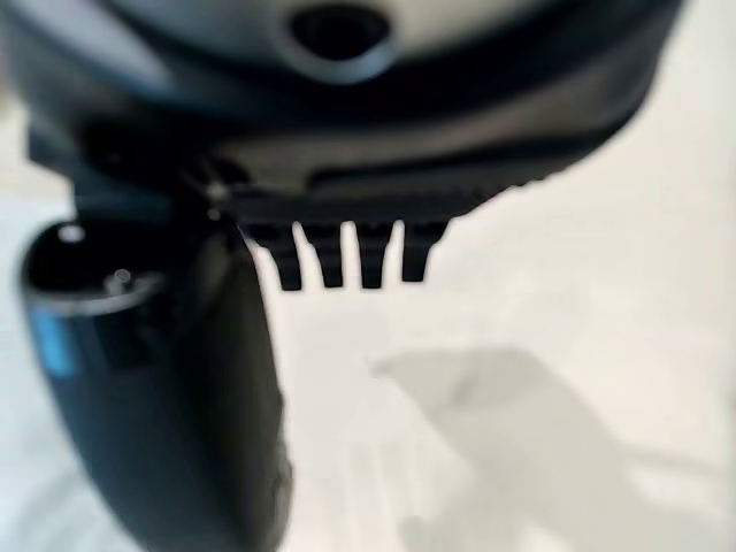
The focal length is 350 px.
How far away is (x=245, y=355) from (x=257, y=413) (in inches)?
0.63

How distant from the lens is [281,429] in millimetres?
104

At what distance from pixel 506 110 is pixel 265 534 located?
11.7cm

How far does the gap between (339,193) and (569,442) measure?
0.220 metres

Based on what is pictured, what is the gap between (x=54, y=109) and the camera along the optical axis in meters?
0.049

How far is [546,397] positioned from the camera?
0.728 feet

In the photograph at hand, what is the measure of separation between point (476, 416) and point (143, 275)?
0.225 m

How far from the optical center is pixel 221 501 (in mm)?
81

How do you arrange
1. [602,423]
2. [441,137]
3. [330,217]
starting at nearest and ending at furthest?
[441,137] → [330,217] → [602,423]

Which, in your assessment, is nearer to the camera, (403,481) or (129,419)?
(129,419)

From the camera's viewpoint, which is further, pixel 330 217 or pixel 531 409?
pixel 531 409

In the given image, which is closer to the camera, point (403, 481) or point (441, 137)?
point (441, 137)

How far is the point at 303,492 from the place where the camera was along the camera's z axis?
26.1cm

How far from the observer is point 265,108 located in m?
0.046

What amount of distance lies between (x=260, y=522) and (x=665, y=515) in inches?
8.43

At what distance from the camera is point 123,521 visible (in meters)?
0.077

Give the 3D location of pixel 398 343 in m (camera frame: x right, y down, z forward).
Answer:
(0.025, 0.045, 0.282)

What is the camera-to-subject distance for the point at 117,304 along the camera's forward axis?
0.056m

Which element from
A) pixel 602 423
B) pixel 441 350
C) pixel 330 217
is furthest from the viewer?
pixel 441 350

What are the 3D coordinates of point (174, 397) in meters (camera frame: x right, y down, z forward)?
(-0.036, 0.021, 0.065)

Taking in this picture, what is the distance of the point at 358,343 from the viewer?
0.298 meters

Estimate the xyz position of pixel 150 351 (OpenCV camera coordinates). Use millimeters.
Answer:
(-38, 11, 61)
